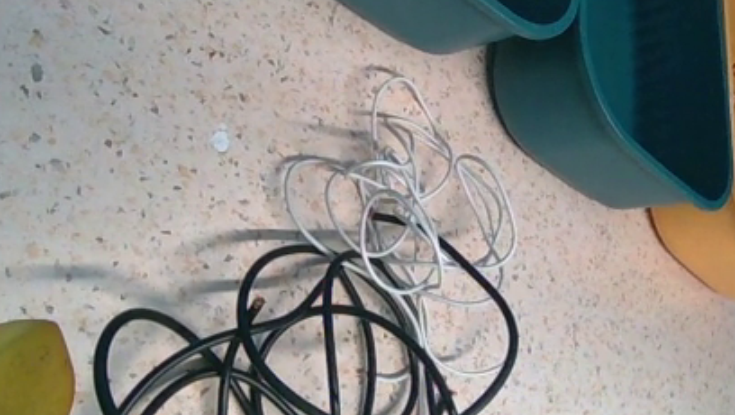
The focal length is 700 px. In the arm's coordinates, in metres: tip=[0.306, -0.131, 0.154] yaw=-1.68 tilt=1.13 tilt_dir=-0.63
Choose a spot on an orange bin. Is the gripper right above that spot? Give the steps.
Orange bin: pixel (719, 246)
Where the gripper would land: (29, 389)
Offset right in the picture ≈ 0.367 m
Offset up in the picture ≈ 0.095 m
Picture right, in the arm's axes = (cos(yaw), sin(yaw)) = (cos(-1.68), sin(-1.68)) = (-0.109, -0.994)
Picture up, in the arm's axes = (-sin(yaw), cos(yaw)) = (0.994, -0.109)
Move = offset right * picture right + offset up * picture up = 0.367 * (-0.109, -0.994) + 0.095 * (0.994, -0.109) = (0.054, -0.375) m
Target = tip + move = (0.306, -0.131) + (0.054, -0.375) = (0.360, -0.506) m
Distance to move = sqrt(0.054^2 + (-0.375)^2) = 0.379 m
Lined up (within 0.02 m)? 0.379 >= 0.02, so no
